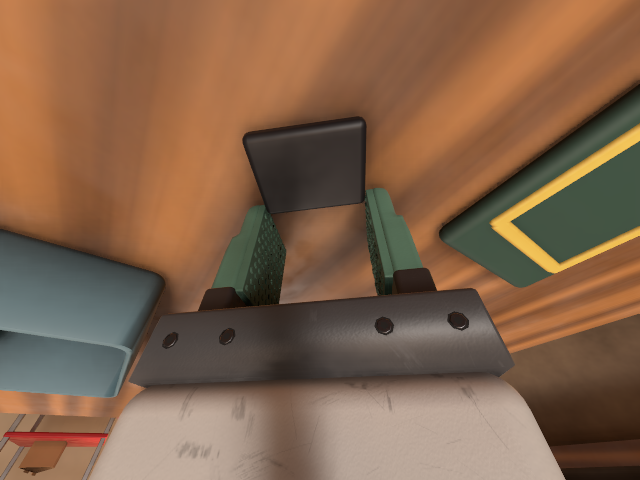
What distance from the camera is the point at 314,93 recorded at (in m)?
0.088

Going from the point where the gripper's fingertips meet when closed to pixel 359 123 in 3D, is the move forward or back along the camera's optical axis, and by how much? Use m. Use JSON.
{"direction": "back", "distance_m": 0.042}

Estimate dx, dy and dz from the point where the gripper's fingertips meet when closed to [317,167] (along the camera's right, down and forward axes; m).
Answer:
(-0.002, -0.022, -0.031)

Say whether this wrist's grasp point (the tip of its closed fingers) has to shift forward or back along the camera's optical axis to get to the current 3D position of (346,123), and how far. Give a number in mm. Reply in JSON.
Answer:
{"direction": "back", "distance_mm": 42}

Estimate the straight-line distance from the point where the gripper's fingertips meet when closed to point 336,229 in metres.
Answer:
0.012

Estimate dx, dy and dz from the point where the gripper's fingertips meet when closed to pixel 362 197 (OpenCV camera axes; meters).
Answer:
(0.020, -0.012, -0.018)

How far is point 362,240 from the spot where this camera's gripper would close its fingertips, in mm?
31

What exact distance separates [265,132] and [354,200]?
1.95 inches

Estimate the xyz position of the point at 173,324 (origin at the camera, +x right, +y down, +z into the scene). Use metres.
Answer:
(-0.045, 0.026, 0.072)

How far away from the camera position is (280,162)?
0.098 meters

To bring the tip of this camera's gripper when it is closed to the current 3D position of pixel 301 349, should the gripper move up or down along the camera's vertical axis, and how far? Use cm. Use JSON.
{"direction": "down", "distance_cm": 3.7}

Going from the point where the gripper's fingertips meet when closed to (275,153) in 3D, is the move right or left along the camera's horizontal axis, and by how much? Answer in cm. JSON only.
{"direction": "left", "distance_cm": 1.9}

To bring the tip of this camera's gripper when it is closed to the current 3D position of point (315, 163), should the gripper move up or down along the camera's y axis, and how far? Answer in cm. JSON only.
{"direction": "up", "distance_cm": 2.4}

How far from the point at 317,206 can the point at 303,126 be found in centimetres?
3.7

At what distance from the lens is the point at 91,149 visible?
0.327 feet

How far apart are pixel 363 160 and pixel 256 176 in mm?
47

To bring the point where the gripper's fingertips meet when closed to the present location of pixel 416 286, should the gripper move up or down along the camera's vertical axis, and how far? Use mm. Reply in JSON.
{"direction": "down", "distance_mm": 23}

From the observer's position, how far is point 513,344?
0.945 feet

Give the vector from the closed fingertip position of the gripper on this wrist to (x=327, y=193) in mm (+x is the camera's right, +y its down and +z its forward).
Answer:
(3, -13, -21)

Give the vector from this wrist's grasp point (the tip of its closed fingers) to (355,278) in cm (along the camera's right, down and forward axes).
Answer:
(2.6, 3.8, 4.4)
